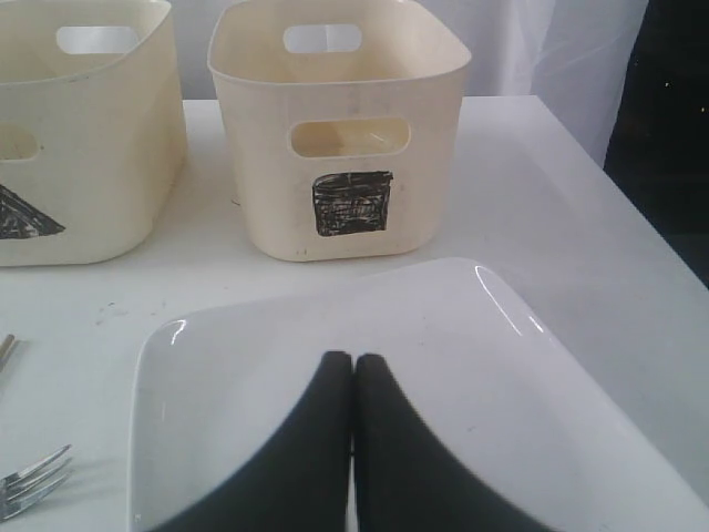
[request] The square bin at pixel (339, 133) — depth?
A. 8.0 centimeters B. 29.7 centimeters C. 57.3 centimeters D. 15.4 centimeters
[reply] C
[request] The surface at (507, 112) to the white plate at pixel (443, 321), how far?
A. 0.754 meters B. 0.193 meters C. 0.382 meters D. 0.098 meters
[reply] C
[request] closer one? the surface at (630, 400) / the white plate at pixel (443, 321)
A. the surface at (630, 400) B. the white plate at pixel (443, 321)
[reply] A
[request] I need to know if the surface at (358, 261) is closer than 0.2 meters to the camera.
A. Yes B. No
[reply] B
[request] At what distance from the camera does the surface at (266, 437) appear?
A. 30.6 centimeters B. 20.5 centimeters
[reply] A
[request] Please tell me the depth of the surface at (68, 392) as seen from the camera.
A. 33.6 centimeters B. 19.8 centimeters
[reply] A
